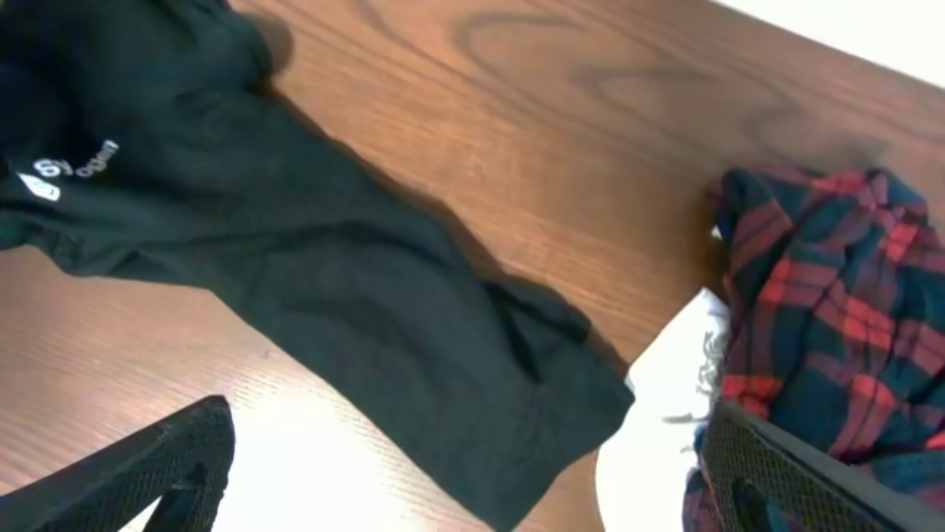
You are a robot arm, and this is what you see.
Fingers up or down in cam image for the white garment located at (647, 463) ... Down
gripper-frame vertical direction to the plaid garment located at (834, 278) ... Down
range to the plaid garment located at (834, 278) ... 11.9 inches
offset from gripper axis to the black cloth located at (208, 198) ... Left 7.0 inches, down 0.9 inches
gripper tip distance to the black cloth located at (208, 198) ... 11.7 inches
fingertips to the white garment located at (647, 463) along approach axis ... 6.6 inches
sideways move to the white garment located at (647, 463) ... Right 4.7 inches
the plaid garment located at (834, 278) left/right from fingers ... Right 9.1 inches
